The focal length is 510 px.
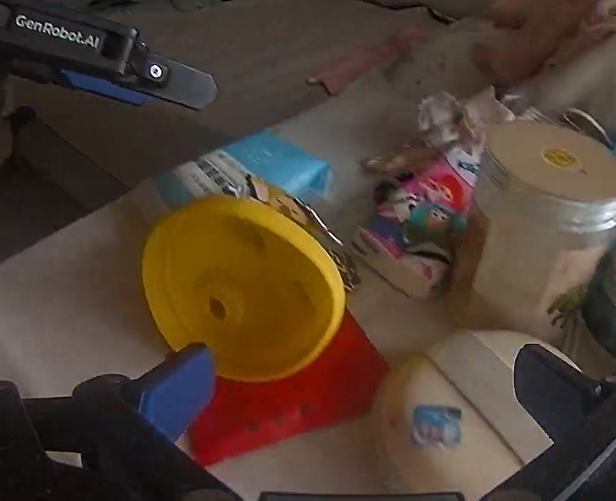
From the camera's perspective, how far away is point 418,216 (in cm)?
30.4

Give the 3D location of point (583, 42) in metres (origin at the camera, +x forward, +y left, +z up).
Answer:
(0.359, -0.222, 0.169)

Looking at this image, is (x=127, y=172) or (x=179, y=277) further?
(x=127, y=172)

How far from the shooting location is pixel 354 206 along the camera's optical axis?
35.4 centimetres

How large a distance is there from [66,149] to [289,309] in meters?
0.919

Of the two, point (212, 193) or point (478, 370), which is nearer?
point (478, 370)

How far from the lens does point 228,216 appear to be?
21.7cm

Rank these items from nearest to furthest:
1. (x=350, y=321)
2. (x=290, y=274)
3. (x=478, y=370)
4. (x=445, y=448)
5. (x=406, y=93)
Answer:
(x=445, y=448) < (x=478, y=370) < (x=290, y=274) < (x=350, y=321) < (x=406, y=93)

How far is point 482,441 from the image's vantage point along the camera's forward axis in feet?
0.587

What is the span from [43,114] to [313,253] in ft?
3.183

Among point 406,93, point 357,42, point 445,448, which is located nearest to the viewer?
point 445,448

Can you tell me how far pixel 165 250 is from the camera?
23.9cm

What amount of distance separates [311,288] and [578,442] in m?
0.156

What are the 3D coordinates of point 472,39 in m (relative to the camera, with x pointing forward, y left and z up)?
(0.580, -0.198, 0.258)

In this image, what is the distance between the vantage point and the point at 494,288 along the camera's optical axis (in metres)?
0.240

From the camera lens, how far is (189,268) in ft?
0.812

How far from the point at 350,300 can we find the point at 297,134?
7.52 inches

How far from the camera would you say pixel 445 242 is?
0.290 m

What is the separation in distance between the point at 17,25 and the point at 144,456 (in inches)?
6.50

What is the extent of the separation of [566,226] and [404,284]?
0.105 m

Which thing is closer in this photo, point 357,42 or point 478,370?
point 478,370

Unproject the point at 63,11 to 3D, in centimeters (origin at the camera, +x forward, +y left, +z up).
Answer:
(16.4, 9.3, 8.6)

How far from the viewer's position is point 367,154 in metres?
0.408
